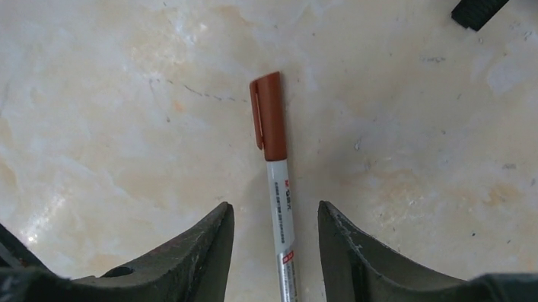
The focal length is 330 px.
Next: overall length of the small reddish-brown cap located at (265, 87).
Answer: About 4.0 cm
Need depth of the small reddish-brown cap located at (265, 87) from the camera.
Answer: About 15.5 cm
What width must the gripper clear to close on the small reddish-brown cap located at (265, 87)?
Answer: About 1.5 cm
